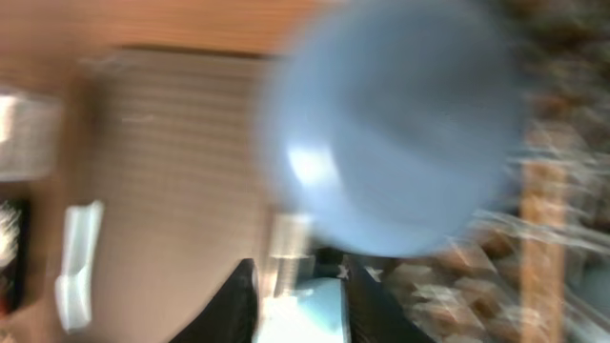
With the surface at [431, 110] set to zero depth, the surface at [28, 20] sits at 11.3 inches.
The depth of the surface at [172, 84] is 15.3 inches.
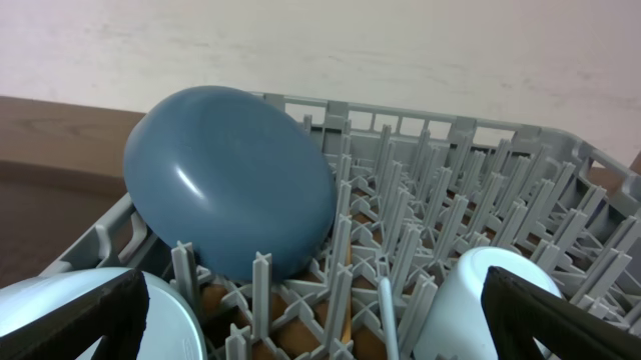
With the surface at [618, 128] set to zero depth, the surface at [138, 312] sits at -18.8 inches.
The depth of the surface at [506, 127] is 18.1 inches.
